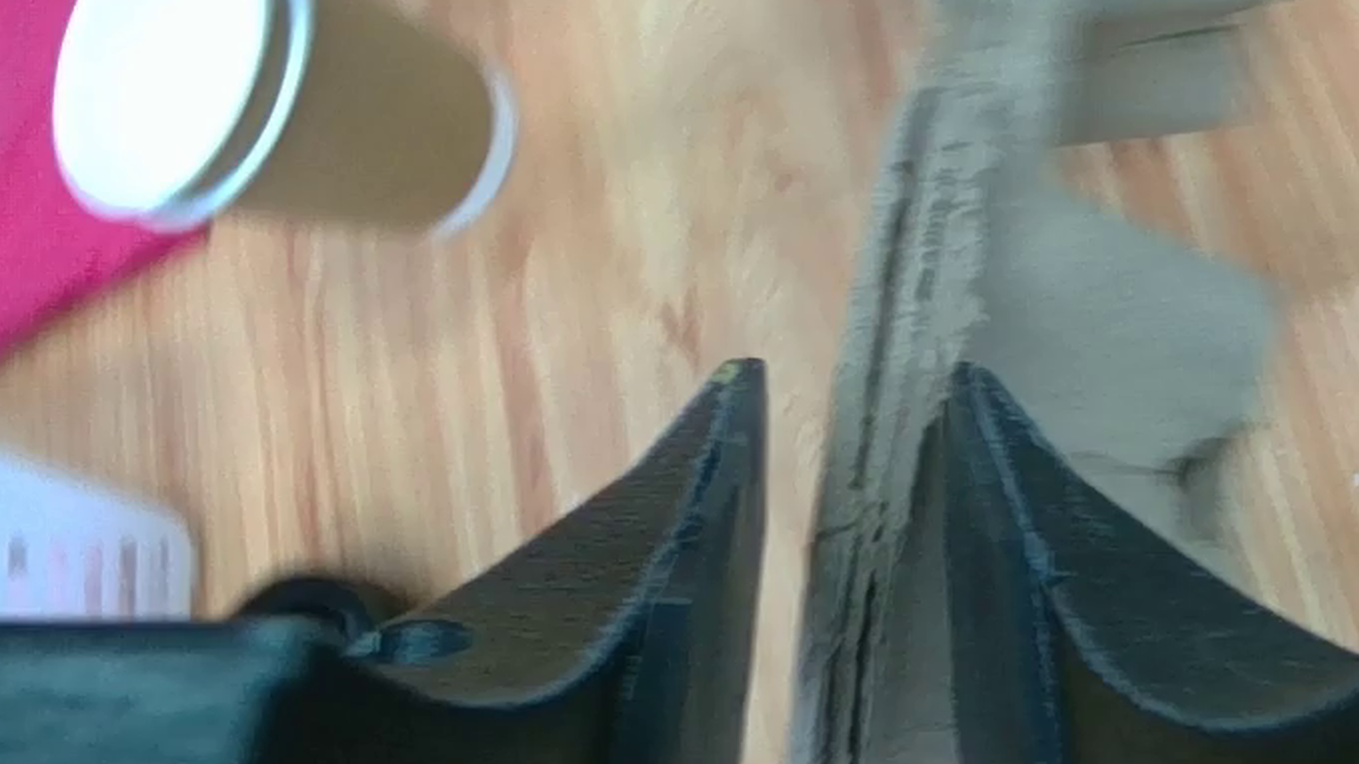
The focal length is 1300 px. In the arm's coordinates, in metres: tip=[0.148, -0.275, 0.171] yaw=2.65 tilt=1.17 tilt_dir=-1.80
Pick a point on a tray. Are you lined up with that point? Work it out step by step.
Tray: at (1129, 51)
Spot straight below the gripper: (872, 409)
Error right in the image ≈ 0.012 m
Error up in the image ≈ 0.061 m
Image right, in the arm's axes = (cos(yaw), sin(yaw)) = (cos(2.65), sin(2.65)) = (-0.882, 0.472)
Image up, in the arm's axes = (-sin(yaw), cos(yaw)) = (-0.472, -0.882)
Move = error right * image right + error up * image up = 0.012 * (-0.882, 0.472) + 0.061 * (-0.472, -0.882) = (-0.039, -0.048) m
New position = tip + move = (0.148, -0.275) + (-0.039, -0.048) = (0.109, -0.323) m
Length of the move = sqrt((-0.039)^2 + (-0.048)^2) = 0.062 m
Lined up (within 0.02 m)? 0.062 >= 0.02, so no
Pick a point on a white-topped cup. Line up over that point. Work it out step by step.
White-topped cup: at (363, 111)
Spot straight below the gripper: (872, 409)
Error right in the image ≈ -0.219 m
Error up in the image ≈ 0.098 m
Image right, in the arm's axes = (cos(yaw), sin(yaw)) = (cos(2.65), sin(2.65)) = (-0.882, 0.472)
Image up, in the arm's axes = (-sin(yaw), cos(yaw)) = (-0.472, -0.882)
Move = error right * image right + error up * image up = -0.219 * (-0.882, 0.472) + 0.098 * (-0.472, -0.882) = (0.147, -0.190) m
New position = tip + move = (0.148, -0.275) + (0.147, -0.190) = (0.295, -0.465) m
Length of the move = sqrt(0.147^2 + (-0.190)^2) = 0.240 m
Lined up to begin with (within 0.02 m)? 0.240 >= 0.02, so no
